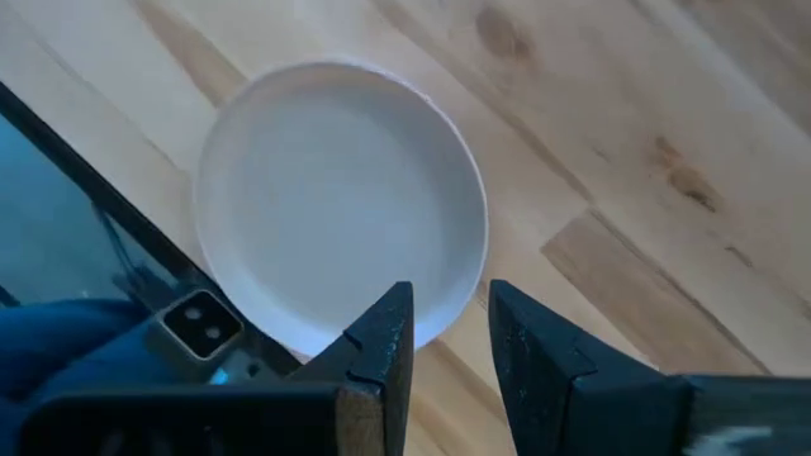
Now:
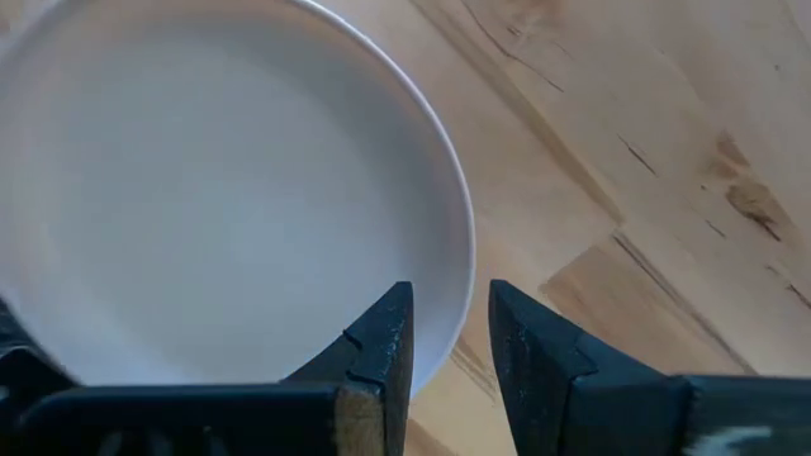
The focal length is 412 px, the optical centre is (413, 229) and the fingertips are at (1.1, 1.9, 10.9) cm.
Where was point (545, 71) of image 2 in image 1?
[531, 101]
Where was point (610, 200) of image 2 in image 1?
[583, 186]
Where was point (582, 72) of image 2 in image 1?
[555, 100]
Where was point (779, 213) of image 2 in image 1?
[711, 190]
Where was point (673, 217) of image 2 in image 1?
[631, 196]
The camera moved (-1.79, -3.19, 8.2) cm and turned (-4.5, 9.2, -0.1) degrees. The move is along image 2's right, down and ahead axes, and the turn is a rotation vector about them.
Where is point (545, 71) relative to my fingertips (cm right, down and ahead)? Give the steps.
Same point in image 1: (531, 101)
Lens distortion: small
Corrected for the turn = (531, 101) rotated by (4.5, -9.2, 0.1) degrees = (464, 70)
Disparity in x = 464 − 545 = -81 px
Pixels from centre = 464 − 413 = 51 px
Depth = (focal length × move right − pixels from centre × move ahead) / disparity = (412 × (-1.79) − 51 × 8.2) / (-81) = (-737.48 − 418.2) / (-81) = -1155.68 / (-81) = 14.3 cm
Right of the camera = (x − centre x) × depth / focal length = (545 − 413) × 14.3 / 412 = 4.6 cm
Down from the camera = (y − centre y) × depth / focal length = (71 − 229) × 14.3 / 412 = -5.5 cm
Offset = (right, down, depth) − fingertips = (4.6, -5.5, 14.3) − (1.1, 1.9, 10.9) = (3.5, -7.4, 3.4) cm
Between the fingers? no
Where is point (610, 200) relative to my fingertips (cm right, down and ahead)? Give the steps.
Same point in image 1: (583, 186)
Lens distortion: small
Corrected for the turn = (583, 186) rotated by (4.5, -9.2, 0.1) degrees = (511, 156)
Disparity in x = 511 − 610 = -99 px
Pixels from centre = 511 − 413 = 98 px
Depth = (focal length × move right − pixels from centre × move ahead) / disparity = (412 × (-1.79) − 98 × 8.2) / (-99) = (-737.48 − 803.6) / (-99) = -1541.08 / (-99) = 15.6 cm
Right of the camera = (x − centre x) × depth / focal length = (610 − 413) × 15.6 / 412 = 7.5 cm
Down from the camera = (y − centre y) × depth / focal length = (200 − 229) × 15.6 / 412 = -1.1 cm
Offset = (right, down, depth) − fingertips = (7.5, -1.1, 15.6) − (1.1, 1.9, 10.9) = (6.4, -3.0, 4.7) cm
Between the fingers? no
